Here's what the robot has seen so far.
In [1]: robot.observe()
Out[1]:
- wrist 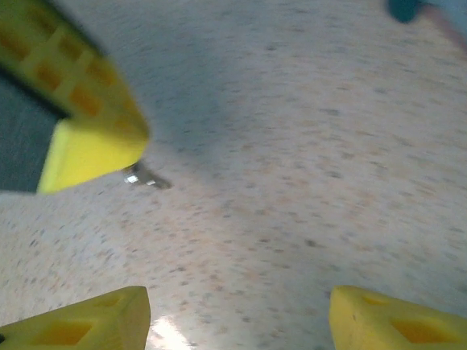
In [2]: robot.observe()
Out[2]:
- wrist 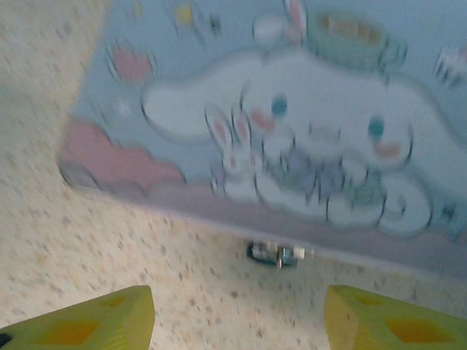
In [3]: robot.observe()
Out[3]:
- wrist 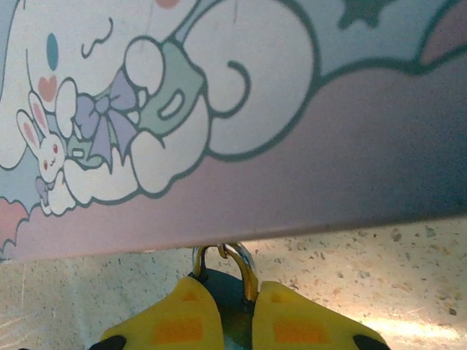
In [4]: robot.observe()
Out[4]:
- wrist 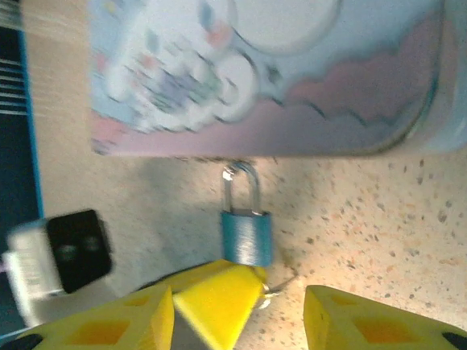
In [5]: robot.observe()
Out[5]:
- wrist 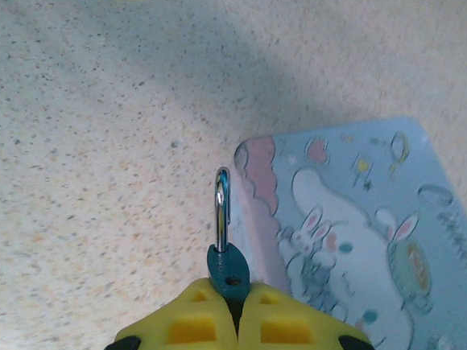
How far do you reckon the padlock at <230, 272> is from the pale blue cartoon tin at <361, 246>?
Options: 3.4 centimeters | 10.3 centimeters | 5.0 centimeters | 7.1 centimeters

10.3 centimeters

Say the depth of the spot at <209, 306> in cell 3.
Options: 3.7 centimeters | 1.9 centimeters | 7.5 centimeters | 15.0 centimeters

7.5 centimeters

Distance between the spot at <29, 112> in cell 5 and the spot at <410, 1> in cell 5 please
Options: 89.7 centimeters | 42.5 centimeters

42.5 centimeters

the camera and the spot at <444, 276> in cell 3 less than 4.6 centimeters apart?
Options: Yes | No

No

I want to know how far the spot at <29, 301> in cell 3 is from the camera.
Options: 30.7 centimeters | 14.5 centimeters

30.7 centimeters

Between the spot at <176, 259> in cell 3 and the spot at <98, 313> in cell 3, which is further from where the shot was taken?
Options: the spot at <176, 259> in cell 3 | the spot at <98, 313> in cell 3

the spot at <98, 313> in cell 3

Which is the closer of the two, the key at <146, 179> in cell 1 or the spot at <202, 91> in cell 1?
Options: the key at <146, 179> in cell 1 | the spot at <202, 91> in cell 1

the key at <146, 179> in cell 1

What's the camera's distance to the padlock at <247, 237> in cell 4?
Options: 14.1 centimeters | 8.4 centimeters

14.1 centimeters

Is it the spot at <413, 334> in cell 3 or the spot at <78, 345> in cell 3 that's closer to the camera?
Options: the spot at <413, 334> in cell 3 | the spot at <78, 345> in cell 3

the spot at <413, 334> in cell 3

